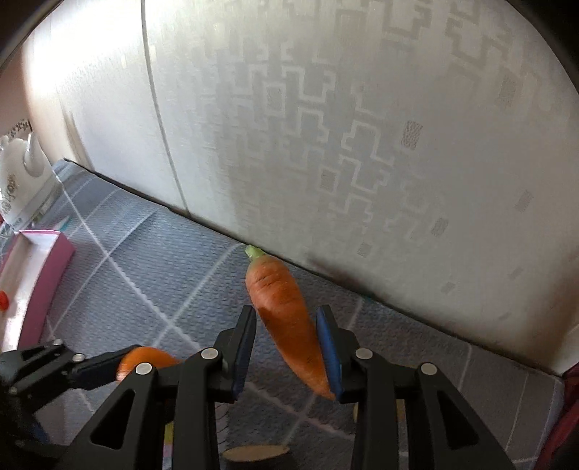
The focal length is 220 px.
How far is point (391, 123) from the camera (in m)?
0.075
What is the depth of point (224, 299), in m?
0.145
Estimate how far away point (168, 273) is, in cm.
15.6
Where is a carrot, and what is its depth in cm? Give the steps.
Pixel: (286, 318)
Opposite edges: (271, 337), (310, 318)
Size in the image = √((310 - 271)² + (337 - 318)²) = 43 px
Actual size ≈ 2.2 cm
Distance = focal length · actual size / size in the image = 220 · 2.2 / 43 = 11.3 cm
